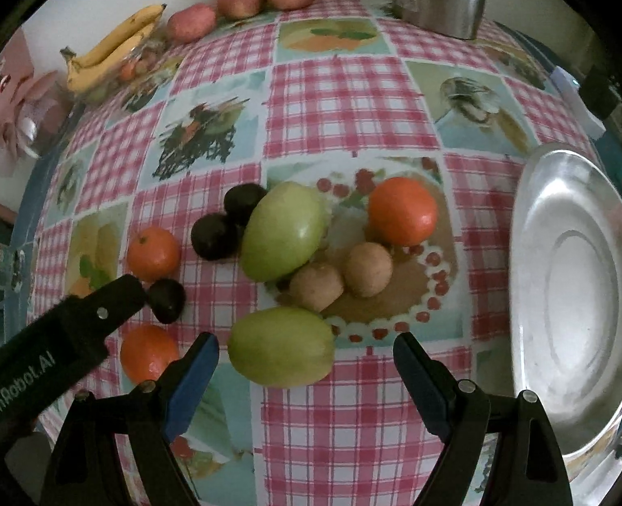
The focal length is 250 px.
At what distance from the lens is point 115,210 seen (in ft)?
0.58

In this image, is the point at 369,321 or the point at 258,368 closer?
the point at 258,368

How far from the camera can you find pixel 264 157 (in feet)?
0.53

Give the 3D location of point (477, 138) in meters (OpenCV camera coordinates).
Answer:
(0.126, -0.089, 0.144)

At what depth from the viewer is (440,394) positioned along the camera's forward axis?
0.209ft

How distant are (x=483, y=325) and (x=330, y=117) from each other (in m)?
0.17

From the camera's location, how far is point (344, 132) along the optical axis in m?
0.16

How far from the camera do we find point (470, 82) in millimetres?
159

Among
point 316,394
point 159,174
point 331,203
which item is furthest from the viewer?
point 159,174

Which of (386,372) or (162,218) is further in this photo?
(162,218)

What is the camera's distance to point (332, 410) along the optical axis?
11.6cm

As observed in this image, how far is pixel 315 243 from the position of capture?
0.12 meters

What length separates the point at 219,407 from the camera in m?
0.12

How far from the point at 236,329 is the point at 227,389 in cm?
5.2

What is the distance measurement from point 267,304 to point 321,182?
8.0 cm

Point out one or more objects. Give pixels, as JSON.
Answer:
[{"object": "pink ribbon decoration", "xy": [8, 109]}, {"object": "steel plate", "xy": [570, 281]}]

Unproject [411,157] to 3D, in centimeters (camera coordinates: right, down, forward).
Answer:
(6.6, -6.3, 14.6)
